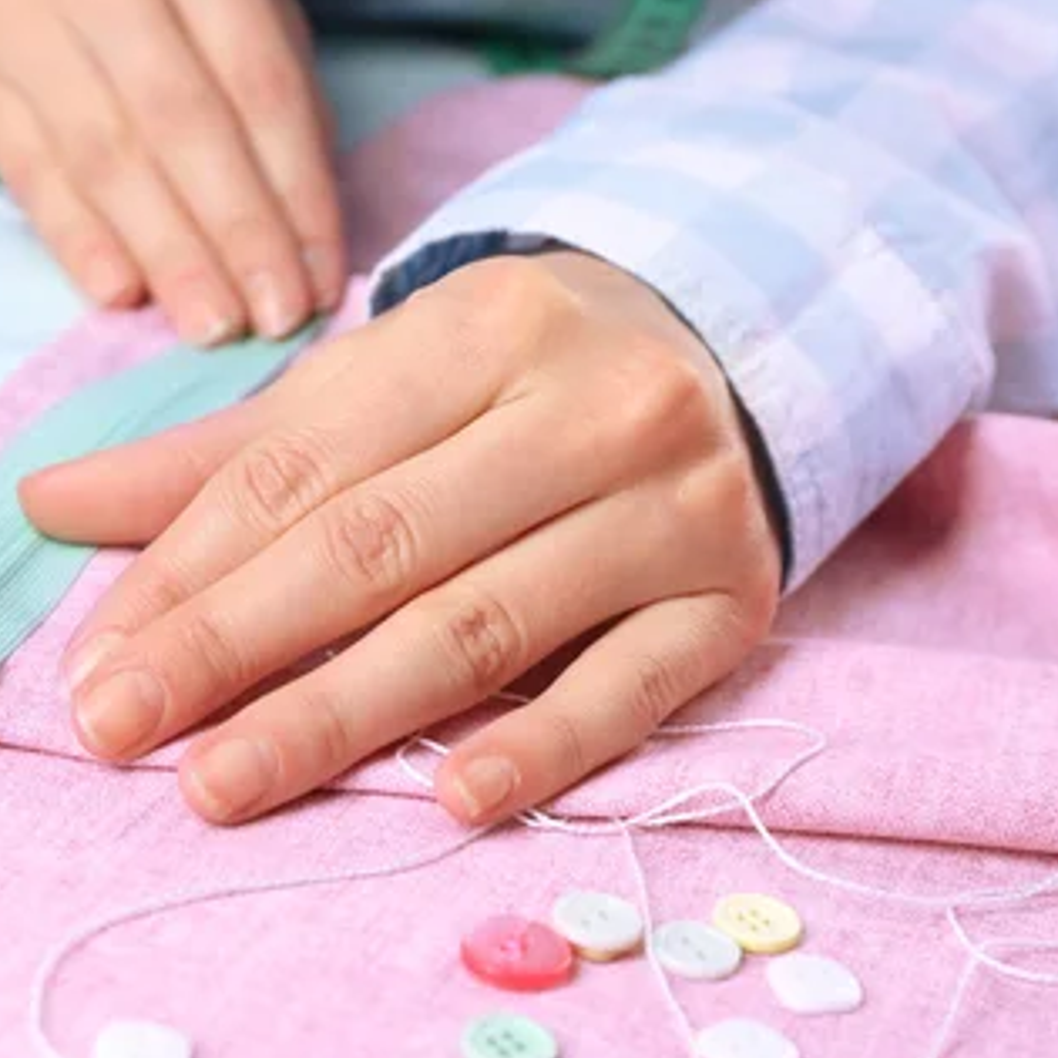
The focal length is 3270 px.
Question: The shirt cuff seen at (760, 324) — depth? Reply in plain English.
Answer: About 584 mm.

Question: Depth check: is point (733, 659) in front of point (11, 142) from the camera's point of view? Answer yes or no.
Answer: yes

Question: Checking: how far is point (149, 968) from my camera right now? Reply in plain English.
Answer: 464 mm.

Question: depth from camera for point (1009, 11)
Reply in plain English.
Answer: 682 mm.

